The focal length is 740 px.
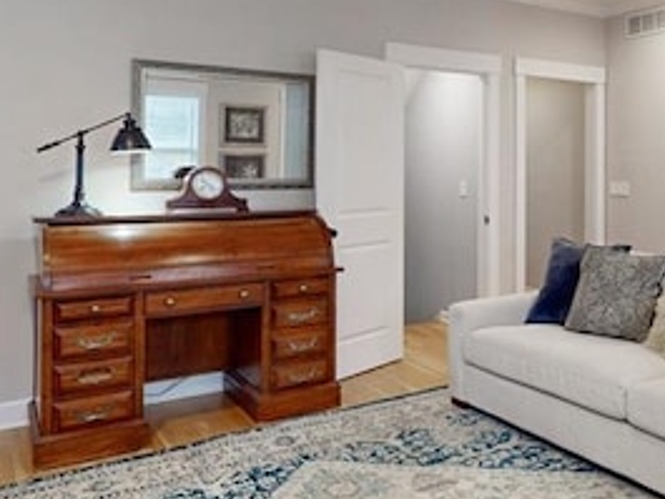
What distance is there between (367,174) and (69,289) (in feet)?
6.19

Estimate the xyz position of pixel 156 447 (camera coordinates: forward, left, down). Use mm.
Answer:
(3894, 754, 896)

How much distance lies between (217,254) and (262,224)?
1.11ft

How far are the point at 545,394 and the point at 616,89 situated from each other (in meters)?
3.39

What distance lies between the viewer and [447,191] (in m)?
6.15

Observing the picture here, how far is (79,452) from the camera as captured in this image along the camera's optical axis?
380 cm

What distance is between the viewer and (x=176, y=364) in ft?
15.2

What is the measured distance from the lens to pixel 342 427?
12.7ft

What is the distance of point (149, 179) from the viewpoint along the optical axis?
177 inches

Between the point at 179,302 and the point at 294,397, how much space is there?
785 mm

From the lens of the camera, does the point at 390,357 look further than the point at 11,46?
Yes

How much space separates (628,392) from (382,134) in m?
2.61

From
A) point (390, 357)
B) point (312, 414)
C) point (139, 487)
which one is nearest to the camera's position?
point (139, 487)

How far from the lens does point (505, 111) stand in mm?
5449

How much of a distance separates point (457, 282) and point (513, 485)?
3087mm

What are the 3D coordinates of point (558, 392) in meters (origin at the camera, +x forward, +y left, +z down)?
(3.21, -1.00, 0.63)

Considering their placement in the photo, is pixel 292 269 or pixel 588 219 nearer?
pixel 292 269

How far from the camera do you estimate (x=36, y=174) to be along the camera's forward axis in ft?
14.1

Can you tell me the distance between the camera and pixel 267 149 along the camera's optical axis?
4.75 meters

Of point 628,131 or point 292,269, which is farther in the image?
point 628,131

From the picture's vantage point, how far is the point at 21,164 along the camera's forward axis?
427 centimetres

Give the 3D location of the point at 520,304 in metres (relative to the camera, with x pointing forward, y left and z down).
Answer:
(3.99, -1.03, 0.31)

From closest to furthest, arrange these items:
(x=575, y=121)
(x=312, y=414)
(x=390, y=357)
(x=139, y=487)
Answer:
(x=139, y=487), (x=312, y=414), (x=390, y=357), (x=575, y=121)
